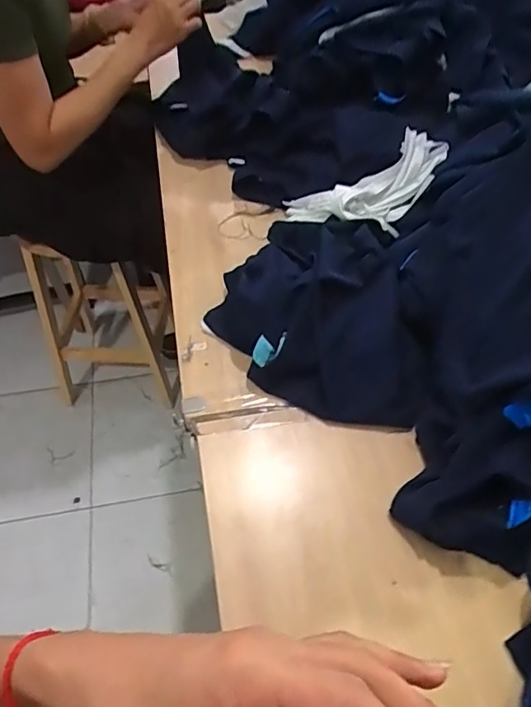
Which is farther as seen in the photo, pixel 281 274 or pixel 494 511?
pixel 281 274

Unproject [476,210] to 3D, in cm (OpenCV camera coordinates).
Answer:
(26.2, -17.7, 66.5)

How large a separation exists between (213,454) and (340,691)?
41.0 centimetres

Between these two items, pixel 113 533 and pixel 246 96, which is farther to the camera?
pixel 113 533

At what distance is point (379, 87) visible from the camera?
85.6cm

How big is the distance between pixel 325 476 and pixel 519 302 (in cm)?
28.5

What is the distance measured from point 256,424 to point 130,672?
0.41 meters

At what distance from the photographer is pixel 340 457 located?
0.62 metres

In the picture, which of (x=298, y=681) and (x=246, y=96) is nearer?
(x=298, y=681)

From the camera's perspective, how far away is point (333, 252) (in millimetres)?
707

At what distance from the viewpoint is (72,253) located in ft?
3.81

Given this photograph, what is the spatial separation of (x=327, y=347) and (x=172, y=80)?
747 millimetres

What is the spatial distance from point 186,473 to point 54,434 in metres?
0.42

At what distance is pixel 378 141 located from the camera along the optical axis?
810mm

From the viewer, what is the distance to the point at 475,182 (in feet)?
2.27

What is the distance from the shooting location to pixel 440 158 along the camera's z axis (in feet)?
2.58

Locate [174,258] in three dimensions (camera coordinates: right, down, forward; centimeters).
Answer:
(-14.6, -15.2, 86.1)

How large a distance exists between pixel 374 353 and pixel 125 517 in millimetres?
1036

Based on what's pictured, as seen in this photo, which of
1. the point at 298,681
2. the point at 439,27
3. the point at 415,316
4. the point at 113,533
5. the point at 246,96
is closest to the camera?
the point at 298,681

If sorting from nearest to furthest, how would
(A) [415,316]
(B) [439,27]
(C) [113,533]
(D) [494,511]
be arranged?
(D) [494,511] → (A) [415,316] → (B) [439,27] → (C) [113,533]

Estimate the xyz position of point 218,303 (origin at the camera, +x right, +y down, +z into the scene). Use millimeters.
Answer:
(-66, -70, 758)

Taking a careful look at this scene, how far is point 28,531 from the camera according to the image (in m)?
1.43

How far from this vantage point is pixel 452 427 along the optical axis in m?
0.57
